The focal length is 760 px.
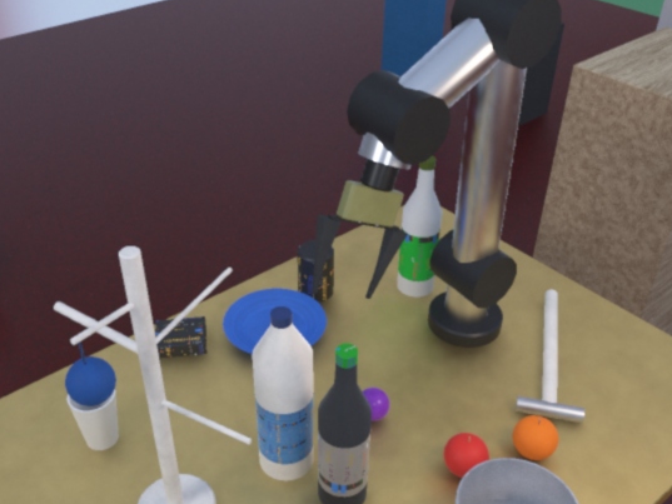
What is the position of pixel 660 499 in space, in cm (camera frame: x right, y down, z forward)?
(50.0, 38.2, 118.4)

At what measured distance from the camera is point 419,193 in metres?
1.453

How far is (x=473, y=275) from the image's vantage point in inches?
53.28

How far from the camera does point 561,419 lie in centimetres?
130.2

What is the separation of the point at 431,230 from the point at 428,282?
130mm

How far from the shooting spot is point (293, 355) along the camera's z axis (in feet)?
3.467

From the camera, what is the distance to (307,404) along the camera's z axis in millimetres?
1116

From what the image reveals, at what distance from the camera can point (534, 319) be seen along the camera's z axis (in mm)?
1520

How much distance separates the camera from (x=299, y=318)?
4.935ft

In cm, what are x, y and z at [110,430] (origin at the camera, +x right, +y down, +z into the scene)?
(-36.6, 29.1, 121.6)

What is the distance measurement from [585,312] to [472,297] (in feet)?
1.028

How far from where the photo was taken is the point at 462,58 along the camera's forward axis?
1.115 m

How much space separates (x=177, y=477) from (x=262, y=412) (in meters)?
0.154

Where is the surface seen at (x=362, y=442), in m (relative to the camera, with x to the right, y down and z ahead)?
(0.037, 0.268, 1.065)

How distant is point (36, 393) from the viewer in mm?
1332
